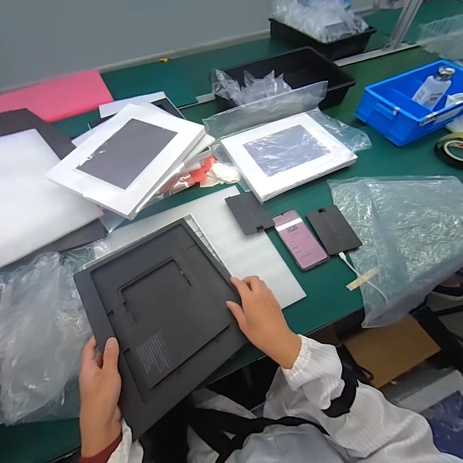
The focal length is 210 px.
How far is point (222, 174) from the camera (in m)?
0.58
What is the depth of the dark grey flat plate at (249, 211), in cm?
52.2
